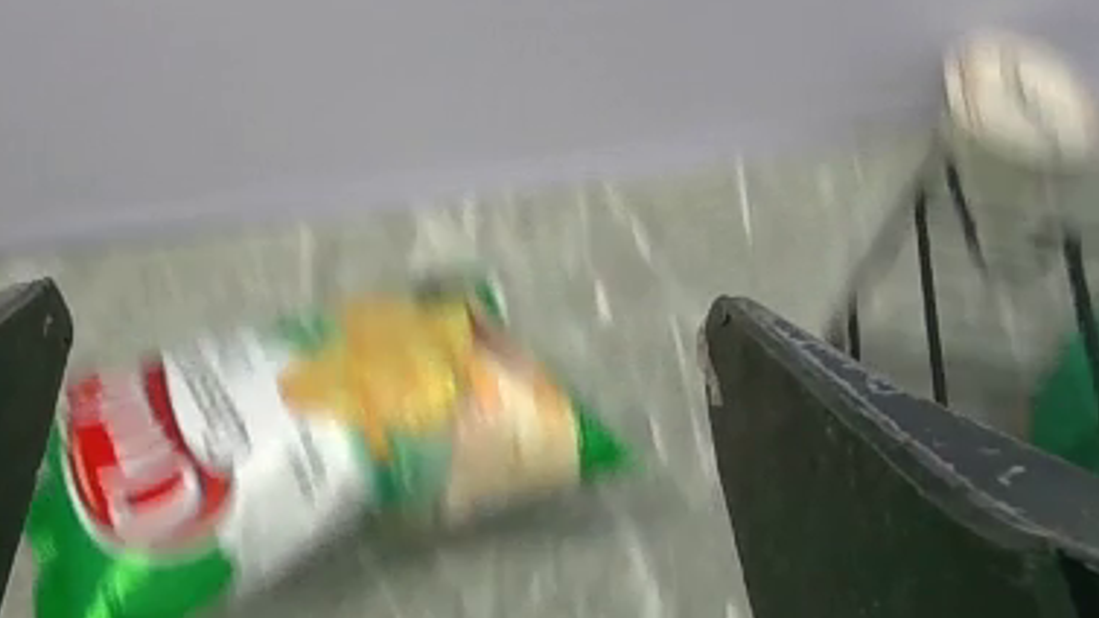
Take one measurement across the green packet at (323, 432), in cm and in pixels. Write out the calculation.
True size ≈ 22.3 cm
Opposite edges: (37, 554), (520, 350)
Size in pixels = √((520 − 37)² + (554 − 350)²) = 524 px
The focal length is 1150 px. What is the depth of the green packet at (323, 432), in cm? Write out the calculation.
Depth = focal length × true size / size in pixels = 1150 × 22.3 / 524 = 48.9 cm
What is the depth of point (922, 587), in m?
0.084
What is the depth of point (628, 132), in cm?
70.7
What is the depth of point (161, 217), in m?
0.664
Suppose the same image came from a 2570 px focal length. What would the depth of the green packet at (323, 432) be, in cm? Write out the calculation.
Depth = focal length × true size / size in pixels = 2570 × 22.3 / 524 = 109.4 cm
